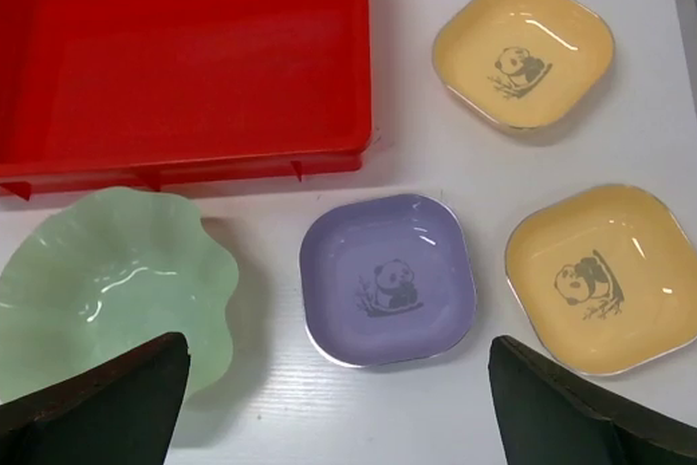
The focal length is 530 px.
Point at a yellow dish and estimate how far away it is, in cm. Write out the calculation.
Pixel: (607, 276)
Endpoints: (569, 199), (649, 358)
Size in the image = sqrt((649 - 569)^2 + (358 - 199)^2) = 178 px
True size ≈ 14.5 cm
Distance = focal length * true size / size in the image = 530 * 14.5 / 178 = 43.2 cm
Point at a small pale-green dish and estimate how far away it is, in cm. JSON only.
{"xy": [119, 270], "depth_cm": 50.9}
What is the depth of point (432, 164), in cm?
49.9
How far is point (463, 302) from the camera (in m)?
0.45
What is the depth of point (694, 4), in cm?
51.6
